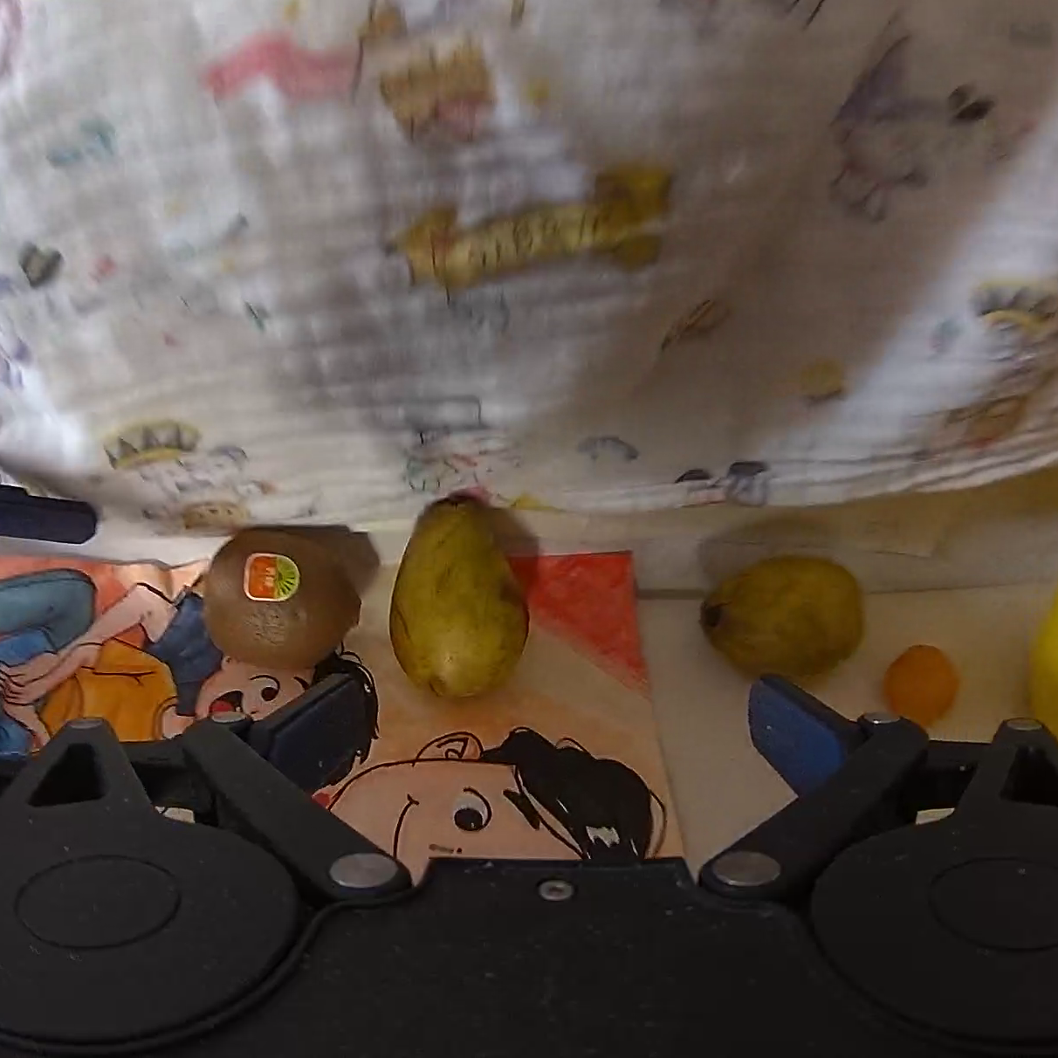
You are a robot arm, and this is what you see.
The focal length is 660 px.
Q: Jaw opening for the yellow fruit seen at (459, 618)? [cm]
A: 4.9 centimetres
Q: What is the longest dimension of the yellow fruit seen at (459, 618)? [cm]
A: 7.3 centimetres
